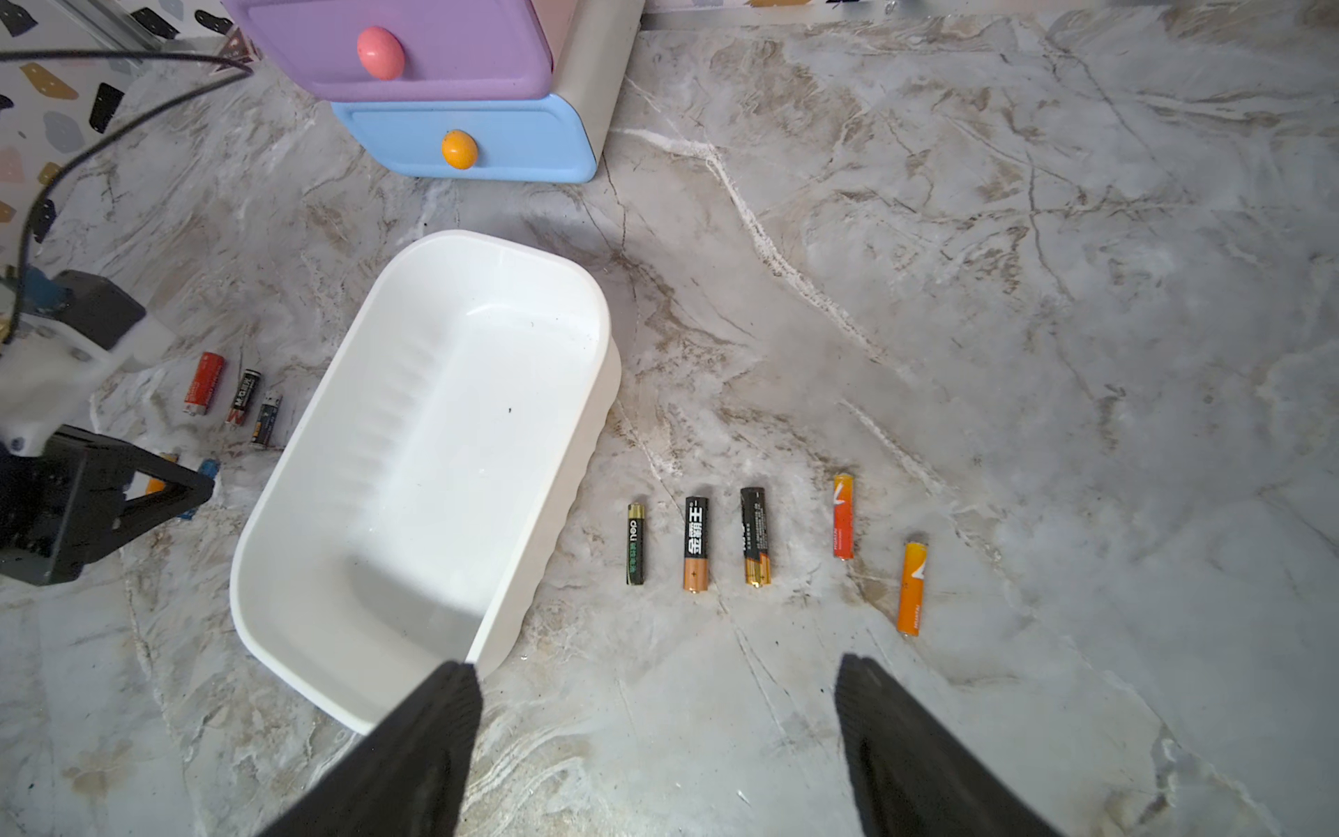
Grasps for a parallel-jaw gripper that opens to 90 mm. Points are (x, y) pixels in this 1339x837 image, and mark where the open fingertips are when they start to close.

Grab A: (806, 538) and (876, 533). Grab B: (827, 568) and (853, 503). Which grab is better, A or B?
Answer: A

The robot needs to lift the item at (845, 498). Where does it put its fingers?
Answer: [[812, 517], [870, 520]]

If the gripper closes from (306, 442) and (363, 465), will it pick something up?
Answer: Yes

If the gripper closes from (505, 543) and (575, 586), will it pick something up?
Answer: Yes

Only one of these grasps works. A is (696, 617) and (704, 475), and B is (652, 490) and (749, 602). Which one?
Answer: A

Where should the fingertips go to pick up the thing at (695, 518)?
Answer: [[669, 543], [727, 543]]

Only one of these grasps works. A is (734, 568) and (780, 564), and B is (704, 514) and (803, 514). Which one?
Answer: A

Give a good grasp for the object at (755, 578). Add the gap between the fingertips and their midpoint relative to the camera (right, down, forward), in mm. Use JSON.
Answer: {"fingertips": [[726, 538], [785, 536]], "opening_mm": 33, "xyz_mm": [54, 64, 267]}

